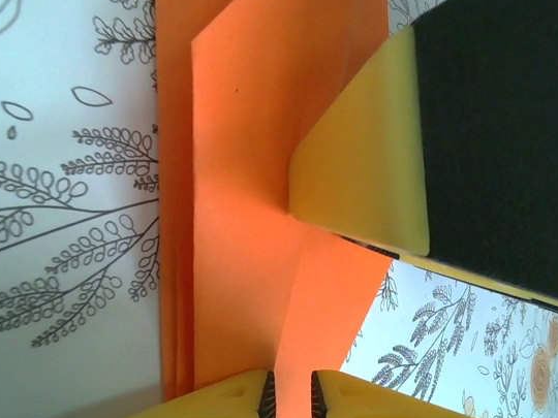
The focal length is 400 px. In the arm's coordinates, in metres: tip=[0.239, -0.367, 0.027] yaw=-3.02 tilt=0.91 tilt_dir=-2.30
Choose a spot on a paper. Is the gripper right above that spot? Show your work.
Paper: pixel (242, 198)
Going straight down, the gripper lands at: (271, 381)
Offset right in the image ≈ -0.016 m
Offset up in the image ≈ 0.043 m
Image right, in the arm's axes = (cos(yaw), sin(yaw)) = (cos(-3.02), sin(-3.02)) = (-0.993, -0.121)
Image up, in the arm's axes = (-sin(yaw), cos(yaw)) = (0.121, -0.993)
Move = offset right × image right + offset up × image up = -0.016 × (-0.993, -0.121) + 0.043 × (0.121, -0.993) = (0.021, -0.041) m
New position = tip + move = (0.239, -0.367) + (0.021, -0.041) = (0.260, -0.408) m
Length of the move = √(0.021² + (-0.041)²) = 0.046 m
Lined up (within 0.02 m)? 0.046 ≥ 0.02, so no
